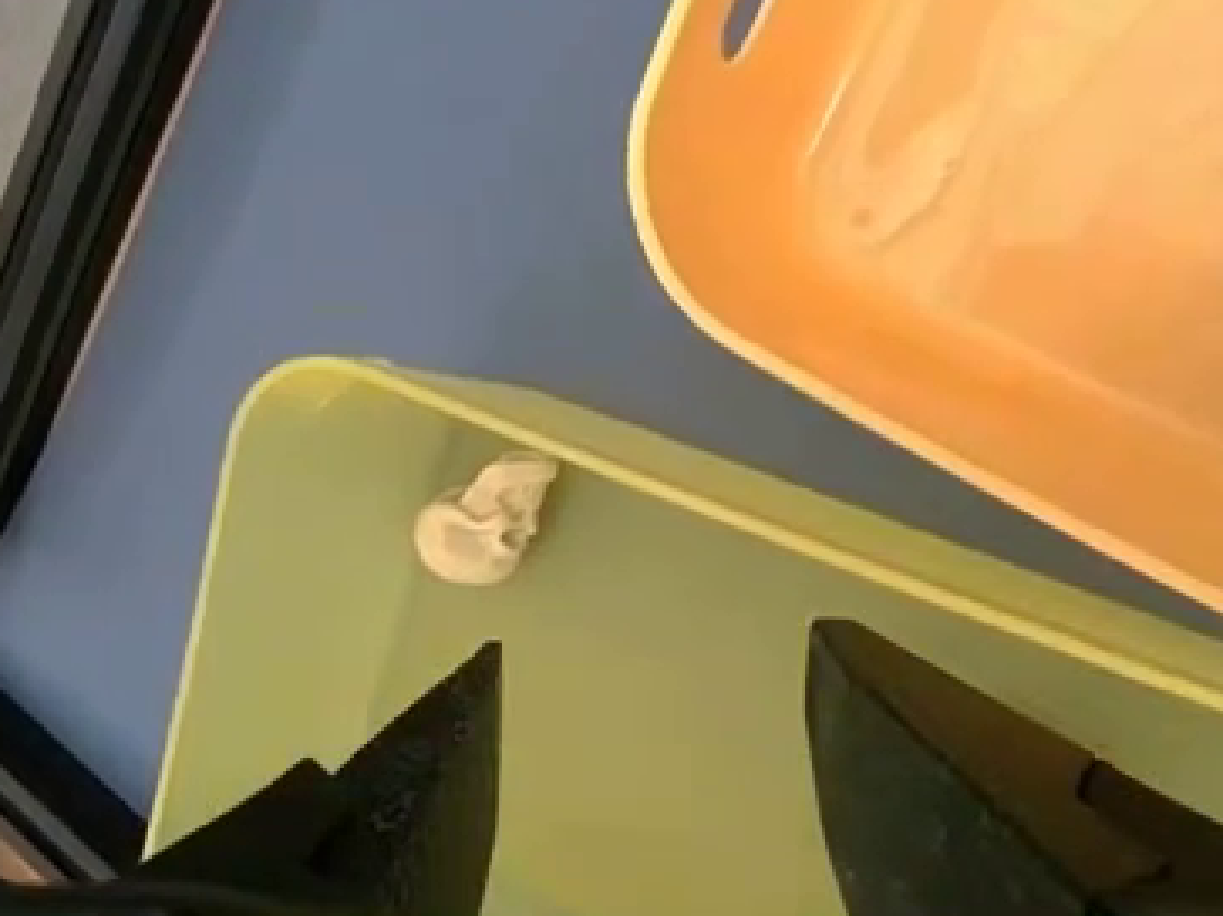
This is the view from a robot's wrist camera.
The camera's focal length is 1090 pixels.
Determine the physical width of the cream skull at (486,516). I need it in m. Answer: Maybe 0.019 meters.
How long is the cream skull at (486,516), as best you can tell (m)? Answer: Looks like 0.031 meters.
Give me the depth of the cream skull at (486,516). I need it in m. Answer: Looks like 0.228 meters.
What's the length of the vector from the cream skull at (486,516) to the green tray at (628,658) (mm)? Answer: Somewhere around 42 millimeters.
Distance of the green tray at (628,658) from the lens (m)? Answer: Around 0.230 meters.
